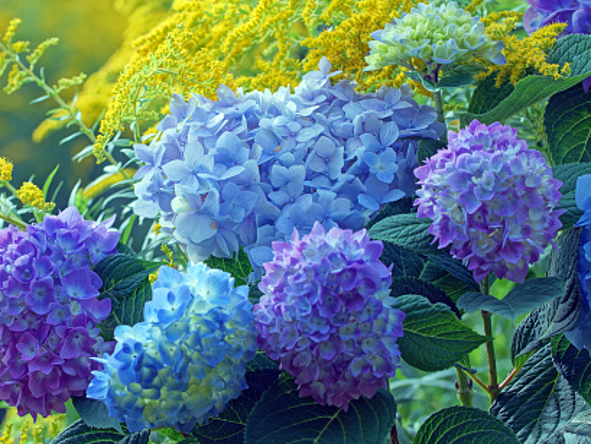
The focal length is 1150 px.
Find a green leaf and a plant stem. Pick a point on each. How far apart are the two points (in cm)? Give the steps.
Green leaf: at (515, 298), depth ~ 78.8 cm
Plant stem: at (490, 344), depth ~ 83.4 cm
Gap across the image ~ 3.8 cm
Depth gap = 83.4 - 78.8 = 4.6 cm
Total distance = sqrt(gap across the image**2 + depth gap**2) = sqrt(3.8**2 + 4.6**2) = 6.0 cm
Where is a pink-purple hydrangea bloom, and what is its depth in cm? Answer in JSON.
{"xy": [38, 310], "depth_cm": 82.7}
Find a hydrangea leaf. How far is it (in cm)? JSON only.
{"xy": [559, 305], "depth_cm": 83.4}
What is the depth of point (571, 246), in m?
0.820
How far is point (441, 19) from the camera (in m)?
0.915
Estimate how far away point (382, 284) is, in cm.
75.7
